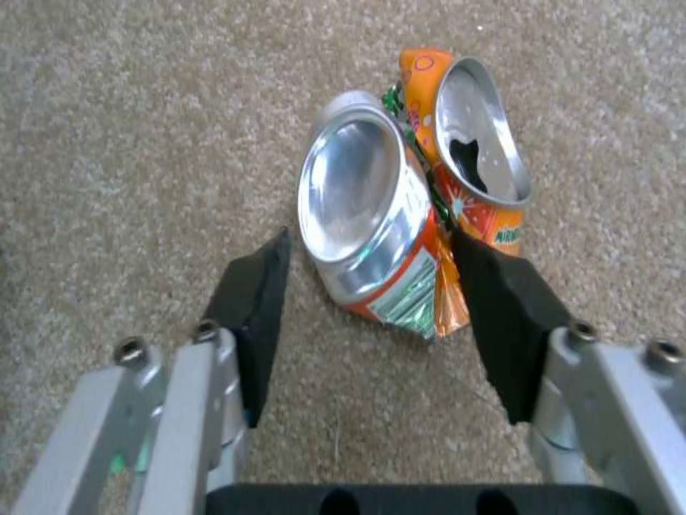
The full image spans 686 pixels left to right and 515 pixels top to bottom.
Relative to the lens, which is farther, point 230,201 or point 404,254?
point 230,201

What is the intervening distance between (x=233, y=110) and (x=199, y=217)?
0.161ft

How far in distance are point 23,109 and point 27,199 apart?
0.152 ft

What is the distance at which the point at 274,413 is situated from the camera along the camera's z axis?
147 millimetres

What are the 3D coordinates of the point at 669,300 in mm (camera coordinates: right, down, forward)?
(136, 13, 143)

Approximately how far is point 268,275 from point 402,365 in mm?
73

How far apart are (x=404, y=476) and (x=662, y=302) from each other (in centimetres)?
12.0

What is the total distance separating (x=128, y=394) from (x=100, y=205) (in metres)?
0.143

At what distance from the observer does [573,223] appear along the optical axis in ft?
0.508

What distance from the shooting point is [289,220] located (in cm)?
16.9

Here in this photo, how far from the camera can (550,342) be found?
3.03 inches

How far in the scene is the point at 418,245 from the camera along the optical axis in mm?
133

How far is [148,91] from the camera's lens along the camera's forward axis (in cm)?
19.7

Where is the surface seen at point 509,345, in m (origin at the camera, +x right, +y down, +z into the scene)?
(0.044, 0.017, 0.091)

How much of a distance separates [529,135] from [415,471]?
0.129m

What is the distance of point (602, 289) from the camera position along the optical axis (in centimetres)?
14.7

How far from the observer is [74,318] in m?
0.165

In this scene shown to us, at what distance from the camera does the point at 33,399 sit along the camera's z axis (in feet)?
0.514

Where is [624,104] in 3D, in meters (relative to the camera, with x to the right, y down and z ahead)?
(0.138, -0.057, 0.168)

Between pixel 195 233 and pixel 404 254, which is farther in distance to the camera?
pixel 195 233
